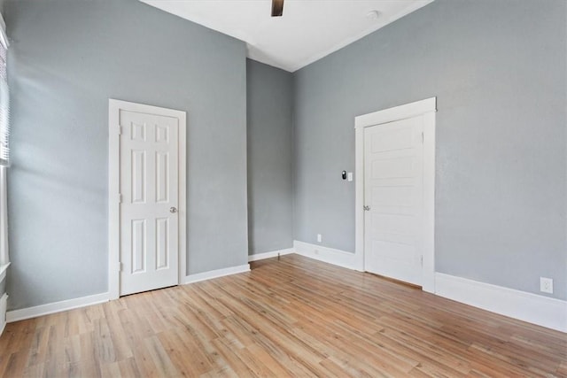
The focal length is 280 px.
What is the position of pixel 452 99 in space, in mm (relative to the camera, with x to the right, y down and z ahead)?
(1902, -1009, 3131)

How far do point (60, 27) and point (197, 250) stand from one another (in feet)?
9.51

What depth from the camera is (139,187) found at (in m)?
3.33

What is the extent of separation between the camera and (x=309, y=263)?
15.2ft

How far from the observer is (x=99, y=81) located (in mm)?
3092

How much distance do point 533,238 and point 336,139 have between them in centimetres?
278

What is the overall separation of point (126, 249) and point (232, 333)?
5.59 feet

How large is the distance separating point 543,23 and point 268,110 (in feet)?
12.0

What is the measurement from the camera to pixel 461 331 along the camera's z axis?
2.42m

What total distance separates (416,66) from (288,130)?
2.51 metres

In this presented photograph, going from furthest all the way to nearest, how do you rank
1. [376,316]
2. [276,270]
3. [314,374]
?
[276,270]
[376,316]
[314,374]

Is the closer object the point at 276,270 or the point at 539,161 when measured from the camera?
the point at 539,161

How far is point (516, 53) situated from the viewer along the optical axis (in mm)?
2670

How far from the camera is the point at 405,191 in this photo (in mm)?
3602

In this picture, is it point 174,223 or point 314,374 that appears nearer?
point 314,374

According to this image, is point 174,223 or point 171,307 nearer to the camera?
point 171,307

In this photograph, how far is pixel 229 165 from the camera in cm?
409

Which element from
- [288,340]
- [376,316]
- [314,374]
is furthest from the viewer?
[376,316]

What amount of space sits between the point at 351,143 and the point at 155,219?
2995 millimetres

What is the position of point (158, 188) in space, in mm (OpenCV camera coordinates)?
(-1567, -11, 3473)

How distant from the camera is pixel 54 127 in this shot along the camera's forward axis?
9.33ft

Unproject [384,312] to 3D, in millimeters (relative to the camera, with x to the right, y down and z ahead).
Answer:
(1019, 1246, 2791)

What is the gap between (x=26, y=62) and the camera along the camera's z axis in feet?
8.95
